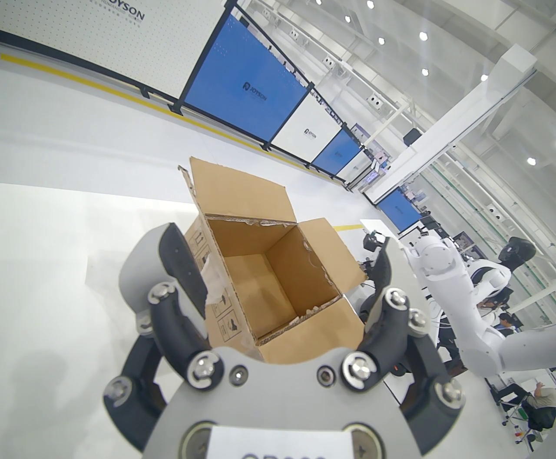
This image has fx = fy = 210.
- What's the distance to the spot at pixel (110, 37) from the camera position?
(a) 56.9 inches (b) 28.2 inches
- (a)
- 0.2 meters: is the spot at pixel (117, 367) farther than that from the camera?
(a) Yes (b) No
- (a)
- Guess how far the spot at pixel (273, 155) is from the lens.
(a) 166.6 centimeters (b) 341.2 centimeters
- (b)
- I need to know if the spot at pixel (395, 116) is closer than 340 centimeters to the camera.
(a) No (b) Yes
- (a)
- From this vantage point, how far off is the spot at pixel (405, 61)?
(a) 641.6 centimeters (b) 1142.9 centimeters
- (a)
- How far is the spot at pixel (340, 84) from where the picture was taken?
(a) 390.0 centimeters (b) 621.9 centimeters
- (b)
